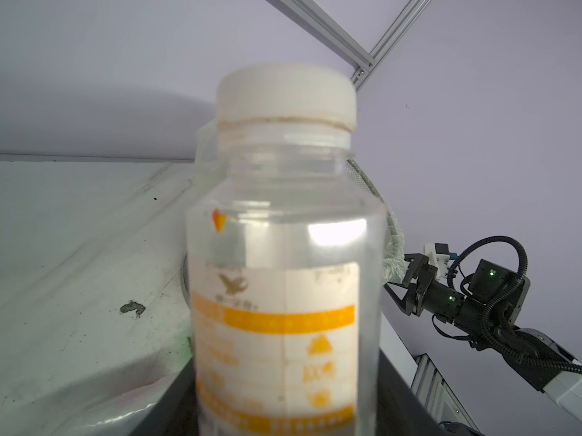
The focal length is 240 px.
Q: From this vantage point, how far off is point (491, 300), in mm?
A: Around 406 mm.
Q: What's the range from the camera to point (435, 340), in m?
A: It's roughly 0.72 m from the lens.
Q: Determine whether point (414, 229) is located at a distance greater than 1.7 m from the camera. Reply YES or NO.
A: NO
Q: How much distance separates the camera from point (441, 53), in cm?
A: Its depth is about 61 cm.
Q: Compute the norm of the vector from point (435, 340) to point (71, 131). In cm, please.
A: It comes to 98 cm.
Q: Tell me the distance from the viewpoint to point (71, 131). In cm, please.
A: Its depth is about 42 cm.
